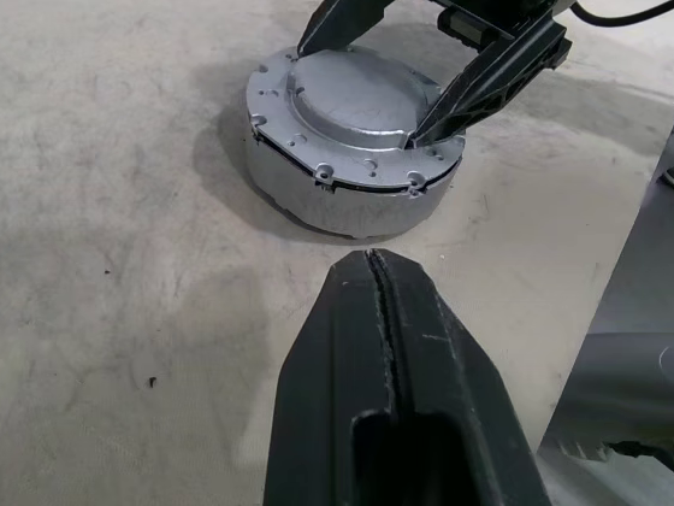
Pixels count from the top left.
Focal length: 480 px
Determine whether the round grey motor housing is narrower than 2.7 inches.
Nope
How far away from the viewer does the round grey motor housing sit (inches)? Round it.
Estimated at 7 inches.
